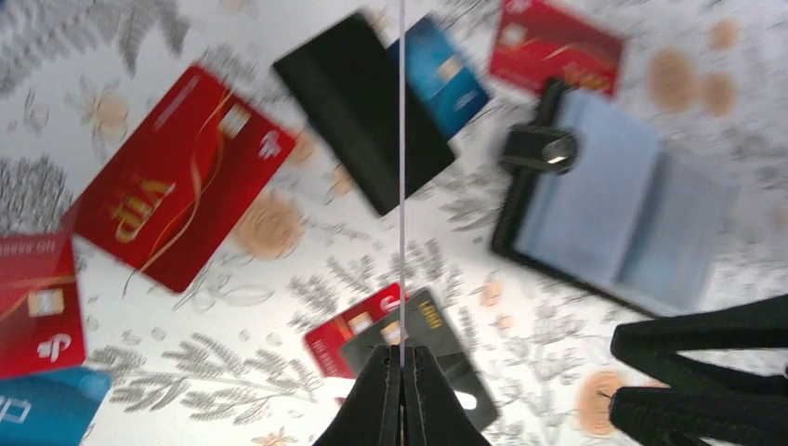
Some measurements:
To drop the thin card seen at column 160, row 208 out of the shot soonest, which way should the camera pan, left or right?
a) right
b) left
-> a) right
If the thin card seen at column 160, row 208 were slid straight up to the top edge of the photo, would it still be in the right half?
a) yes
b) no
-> b) no
